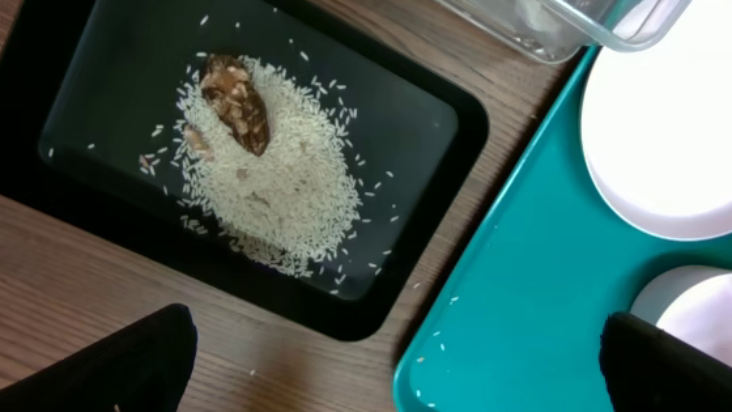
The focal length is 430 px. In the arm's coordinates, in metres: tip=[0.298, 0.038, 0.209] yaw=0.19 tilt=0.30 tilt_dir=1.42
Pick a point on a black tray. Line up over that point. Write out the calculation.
Black tray: at (109, 34)
Where the gripper would land: (368, 172)
Gap right in the picture ≈ -0.165 m
Gap up in the picture ≈ 0.091 m
Picture right, in the arm's axes = (cos(yaw), sin(yaw)) = (cos(0.19), sin(0.19)) = (0.982, 0.189)
Picture up, in the arm's axes = (-sin(yaw), cos(yaw)) = (-0.189, 0.982)
Move = gap right × picture right + gap up × picture up = -0.165 × (0.982, 0.189) + 0.091 × (-0.189, 0.982) = (-0.179, 0.058) m
Goal = tip + move = (0.298, 0.038) + (-0.179, 0.058) = (0.119, 0.096) m
Distance to move = √((-0.179)² + 0.058²) = 0.188 m
Lined up already (within 0.02 m)? 0.188 ≥ 0.02, so no
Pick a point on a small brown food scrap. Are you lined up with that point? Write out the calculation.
Small brown food scrap: at (232, 96)
Where the gripper would land: (368, 172)
Gap right in the picture ≈ -0.085 m
Gap up in the picture ≈ 0.053 m
Picture right, in the arm's axes = (cos(yaw), sin(yaw)) = (cos(0.19), sin(0.19)) = (0.982, 0.189)
Picture up, in the arm's axes = (-sin(yaw), cos(yaw)) = (-0.189, 0.982)
Move = gap right × picture right + gap up × picture up = -0.085 × (0.982, 0.189) + 0.053 × (-0.189, 0.982) = (-0.093, 0.036) m
Goal = tip + move = (0.298, 0.038) + (-0.093, 0.036) = (0.205, 0.074) m
Distance to move = √((-0.093)² + 0.036²) = 0.100 m
Lined up (within 0.02 m)? 0.100 ≥ 0.02, so no
